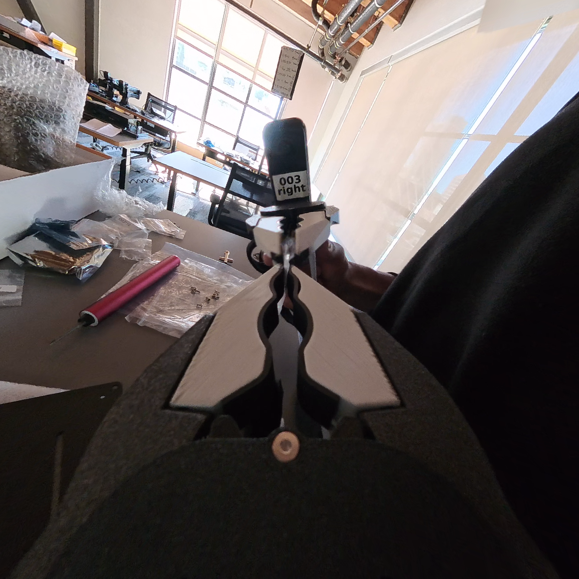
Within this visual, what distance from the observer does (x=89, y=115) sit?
2108 mm

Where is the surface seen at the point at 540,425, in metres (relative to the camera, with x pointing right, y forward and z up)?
(0.151, 0.146, -0.082)

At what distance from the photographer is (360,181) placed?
3379 millimetres

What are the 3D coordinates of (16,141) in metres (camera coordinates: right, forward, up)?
(-0.381, 0.339, 0.206)

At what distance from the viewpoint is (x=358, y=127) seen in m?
3.92

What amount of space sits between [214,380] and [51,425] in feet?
0.64

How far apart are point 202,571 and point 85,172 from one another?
483 millimetres

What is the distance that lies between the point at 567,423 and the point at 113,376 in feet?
1.07

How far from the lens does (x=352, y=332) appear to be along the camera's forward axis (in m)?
0.09

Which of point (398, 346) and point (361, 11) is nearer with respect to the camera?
point (398, 346)

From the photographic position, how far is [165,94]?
4.95 metres

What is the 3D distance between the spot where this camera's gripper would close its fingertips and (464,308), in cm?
17.0

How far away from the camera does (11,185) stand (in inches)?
9.86

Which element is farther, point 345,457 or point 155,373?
point 155,373

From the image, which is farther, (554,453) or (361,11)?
(361,11)

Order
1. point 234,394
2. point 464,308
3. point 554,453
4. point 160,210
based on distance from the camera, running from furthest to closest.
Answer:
1. point 160,210
2. point 464,308
3. point 554,453
4. point 234,394

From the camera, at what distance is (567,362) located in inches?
5.65

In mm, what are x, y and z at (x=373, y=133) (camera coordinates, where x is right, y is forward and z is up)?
(1175, 3410, 2195)

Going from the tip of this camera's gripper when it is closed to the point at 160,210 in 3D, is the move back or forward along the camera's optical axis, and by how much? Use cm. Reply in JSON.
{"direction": "forward", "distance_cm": 35.2}

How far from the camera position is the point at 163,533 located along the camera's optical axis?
0.04m

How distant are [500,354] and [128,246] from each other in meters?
0.46

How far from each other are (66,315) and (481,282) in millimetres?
396

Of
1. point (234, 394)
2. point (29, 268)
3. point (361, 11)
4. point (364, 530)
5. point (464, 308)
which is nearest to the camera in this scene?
point (364, 530)

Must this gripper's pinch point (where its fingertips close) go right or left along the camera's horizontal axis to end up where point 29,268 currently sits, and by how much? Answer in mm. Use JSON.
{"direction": "left", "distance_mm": 295}

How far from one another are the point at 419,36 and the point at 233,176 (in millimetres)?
2996

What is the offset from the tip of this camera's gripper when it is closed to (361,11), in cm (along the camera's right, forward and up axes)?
(101.0, 326.0, 389.4)

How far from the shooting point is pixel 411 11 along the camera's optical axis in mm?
3175
